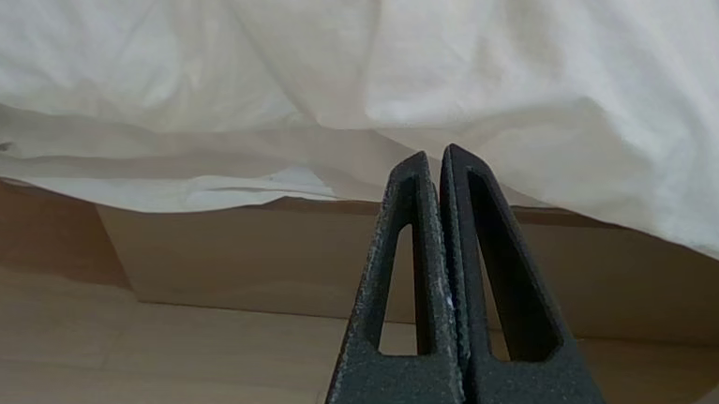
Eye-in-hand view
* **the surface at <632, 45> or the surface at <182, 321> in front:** surface at <632, 45>
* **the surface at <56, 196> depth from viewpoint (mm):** 1199
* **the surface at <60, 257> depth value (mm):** 1088
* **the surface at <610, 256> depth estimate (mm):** 755
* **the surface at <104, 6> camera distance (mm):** 561
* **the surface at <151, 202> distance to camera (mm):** 706
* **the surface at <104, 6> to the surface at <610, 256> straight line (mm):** 633
